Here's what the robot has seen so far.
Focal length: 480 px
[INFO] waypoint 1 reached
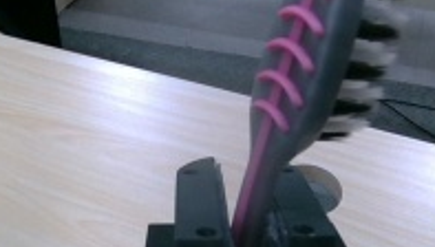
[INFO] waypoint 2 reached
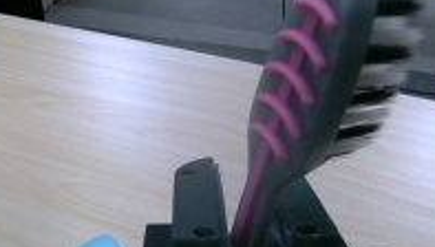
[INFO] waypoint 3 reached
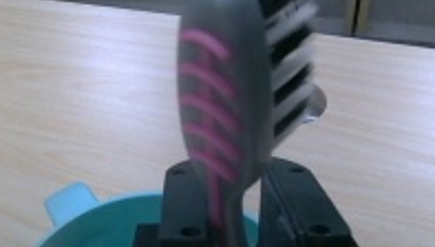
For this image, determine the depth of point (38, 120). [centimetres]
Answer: 34.0 centimeters.
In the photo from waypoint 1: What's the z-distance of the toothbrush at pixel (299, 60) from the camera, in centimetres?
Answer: 7.6 centimeters.
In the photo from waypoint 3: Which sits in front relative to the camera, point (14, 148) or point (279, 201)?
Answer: Point (279, 201).
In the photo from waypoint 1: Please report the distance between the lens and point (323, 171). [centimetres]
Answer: 36.7 centimeters.
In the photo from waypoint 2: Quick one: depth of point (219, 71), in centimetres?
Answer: 41.6 centimeters.
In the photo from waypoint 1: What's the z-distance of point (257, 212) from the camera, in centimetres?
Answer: 8.7 centimeters.
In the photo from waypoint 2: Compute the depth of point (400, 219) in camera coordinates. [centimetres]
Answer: 29.3 centimeters.
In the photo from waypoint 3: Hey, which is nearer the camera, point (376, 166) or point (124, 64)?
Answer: Point (376, 166).
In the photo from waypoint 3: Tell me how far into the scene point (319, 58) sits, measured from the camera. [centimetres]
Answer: 36.5 centimeters.
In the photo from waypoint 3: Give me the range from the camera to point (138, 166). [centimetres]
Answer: 29.9 centimeters.
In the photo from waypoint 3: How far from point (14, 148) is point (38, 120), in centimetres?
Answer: 3.0 centimeters.
